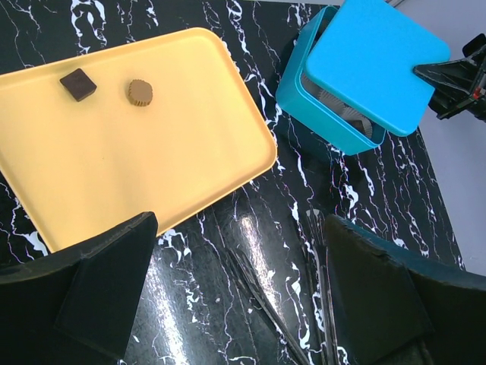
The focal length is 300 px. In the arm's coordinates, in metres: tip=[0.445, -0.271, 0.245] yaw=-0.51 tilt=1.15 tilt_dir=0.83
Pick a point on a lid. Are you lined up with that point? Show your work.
Lid: at (365, 55)
Spot straight below the gripper: (151, 240)
Error right in the image ≈ 0.253 m
Error up in the image ≈ 0.263 m
Image right, in the arm's axes = (cos(yaw), sin(yaw)) = (cos(-0.51), sin(-0.51)) = (0.873, -0.488)
Image up, in the arm's axes = (-sin(yaw), cos(yaw)) = (0.488, 0.873)
Move = error right · image right + error up · image up = 0.253 · (0.873, -0.488) + 0.263 · (0.488, 0.873) = (0.349, 0.106) m
Goal = tip + move = (0.445, -0.271) + (0.349, 0.106) = (0.794, -0.165) m
Distance to move = √(0.349² + 0.106²) = 0.365 m
Lined up (within 0.02 m)? 0.365 ≥ 0.02, so no
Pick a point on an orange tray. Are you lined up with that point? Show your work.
Orange tray: at (92, 163)
Spot straight below the gripper: (151, 240)
Error right in the image ≈ -0.073 m
Error up in the image ≈ 0.083 m
Image right, in the arm's axes = (cos(yaw), sin(yaw)) = (cos(-0.51), sin(-0.51)) = (0.873, -0.488)
Image up, in the arm's axes = (-sin(yaw), cos(yaw)) = (0.488, 0.873)
Move = error right · image right + error up · image up = -0.073 · (0.873, -0.488) + 0.083 · (0.488, 0.873) = (-0.023, 0.108) m
Goal = tip + move = (0.445, -0.271) + (-0.023, 0.108) = (0.422, -0.163) m
Distance to move = √((-0.023)² + 0.108²) = 0.110 m
Lined up (within 0.02 m)? 0.110 ≥ 0.02, so no
